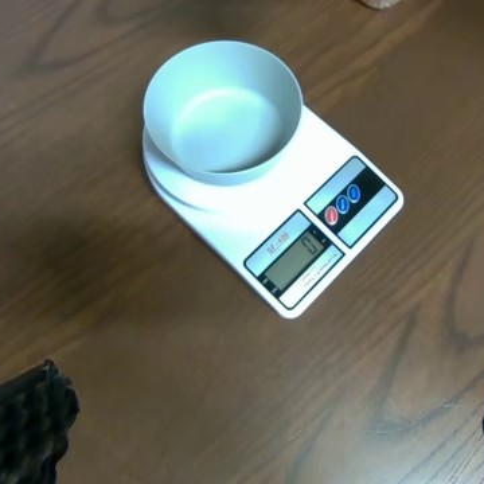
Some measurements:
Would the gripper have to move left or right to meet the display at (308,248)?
It's right for the display at (308,248).
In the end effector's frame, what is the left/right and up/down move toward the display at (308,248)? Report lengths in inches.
Shift 0.8 in to the right and 3.6 in down.
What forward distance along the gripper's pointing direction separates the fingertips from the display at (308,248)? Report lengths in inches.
About 10.0 in.
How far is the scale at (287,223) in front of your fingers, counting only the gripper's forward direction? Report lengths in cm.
Roughly 26.5 cm.
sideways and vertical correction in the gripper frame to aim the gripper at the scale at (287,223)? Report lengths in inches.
To center the scale at (287,223) on the tool axis, the gripper moves 0.1 in to the right and 3.0 in down.
